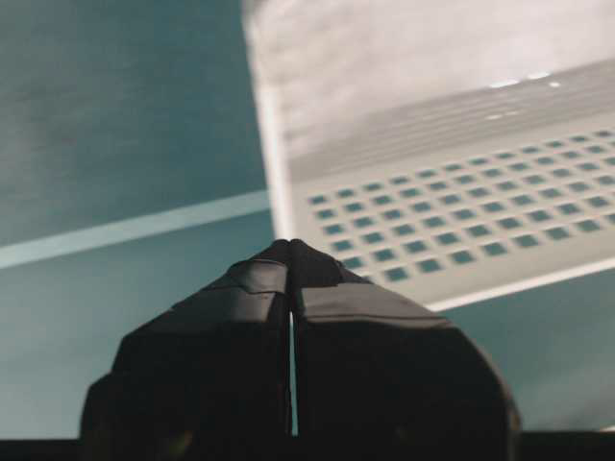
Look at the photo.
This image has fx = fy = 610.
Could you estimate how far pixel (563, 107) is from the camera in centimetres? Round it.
Around 37 cm.

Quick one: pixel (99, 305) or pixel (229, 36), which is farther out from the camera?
Pixel (99, 305).

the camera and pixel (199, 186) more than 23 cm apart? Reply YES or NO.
YES.

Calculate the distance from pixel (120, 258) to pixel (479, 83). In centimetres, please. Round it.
Around 23 cm.

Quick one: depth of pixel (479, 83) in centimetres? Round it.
Around 35 cm.

